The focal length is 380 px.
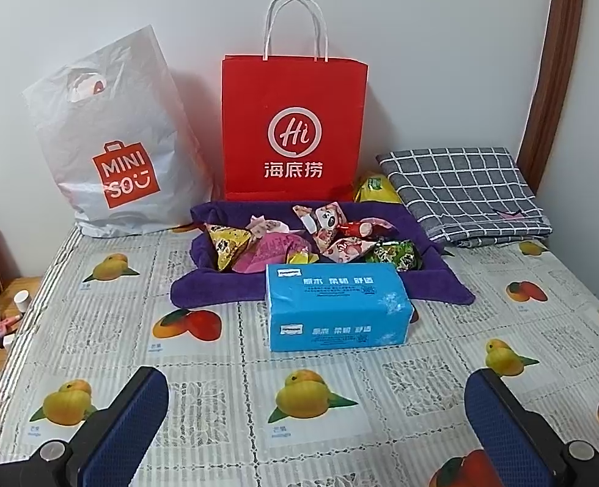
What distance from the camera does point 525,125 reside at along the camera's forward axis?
2.464 ft

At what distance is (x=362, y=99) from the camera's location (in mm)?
569

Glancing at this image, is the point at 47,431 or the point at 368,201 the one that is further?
the point at 368,201

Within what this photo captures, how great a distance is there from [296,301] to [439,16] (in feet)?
1.980

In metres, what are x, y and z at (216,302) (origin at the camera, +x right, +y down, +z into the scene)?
(-0.103, 0.072, 0.456)

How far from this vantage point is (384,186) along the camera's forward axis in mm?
678

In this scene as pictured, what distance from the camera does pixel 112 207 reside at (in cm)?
54.1

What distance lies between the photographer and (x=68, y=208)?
68.0 centimetres

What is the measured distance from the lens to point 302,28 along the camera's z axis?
581mm

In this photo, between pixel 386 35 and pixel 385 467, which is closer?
pixel 385 467

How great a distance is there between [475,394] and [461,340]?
360 mm

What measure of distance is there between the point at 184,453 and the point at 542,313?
1.651ft

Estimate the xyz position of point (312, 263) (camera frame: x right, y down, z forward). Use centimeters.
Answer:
(1.5, 2.5, 45.8)

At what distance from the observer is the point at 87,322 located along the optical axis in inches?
16.22

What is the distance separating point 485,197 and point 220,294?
55.2 cm

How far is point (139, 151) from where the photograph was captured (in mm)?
511

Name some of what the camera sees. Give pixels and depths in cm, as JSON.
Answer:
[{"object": "grey cloth", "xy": [464, 193], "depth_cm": 68.9}, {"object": "bright blue tissue pack", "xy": [337, 308], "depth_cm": 38.0}, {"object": "bench", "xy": [323, 453], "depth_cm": 29.2}, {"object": "white plastic bag", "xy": [121, 141], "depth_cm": 49.4}, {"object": "purple towel", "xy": [225, 291], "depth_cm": 45.3}, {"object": "red paper bag", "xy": [294, 129], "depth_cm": 57.6}]

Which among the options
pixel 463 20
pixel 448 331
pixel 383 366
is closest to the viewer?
pixel 383 366
